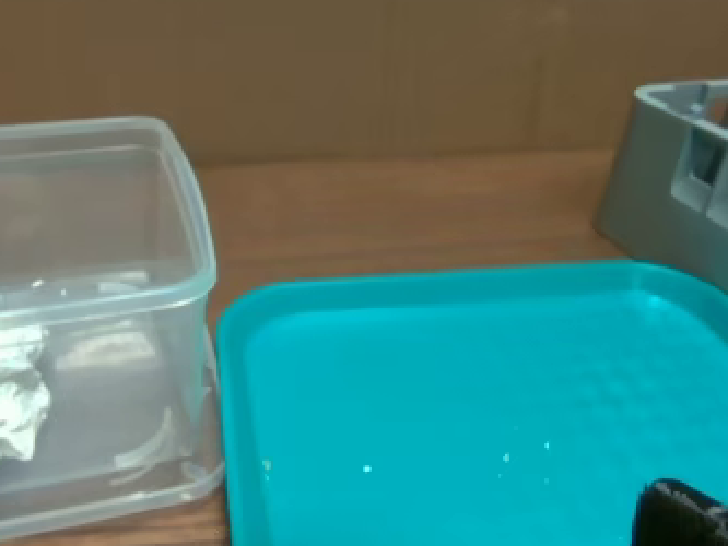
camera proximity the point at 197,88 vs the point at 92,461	the point at 92,461
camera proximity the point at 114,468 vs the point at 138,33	the point at 114,468
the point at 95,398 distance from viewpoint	26.3 cm
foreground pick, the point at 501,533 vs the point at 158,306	the point at 158,306
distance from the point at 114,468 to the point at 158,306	8.3 cm
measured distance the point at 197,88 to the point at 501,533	42.8 cm
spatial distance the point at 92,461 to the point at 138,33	38.2 cm
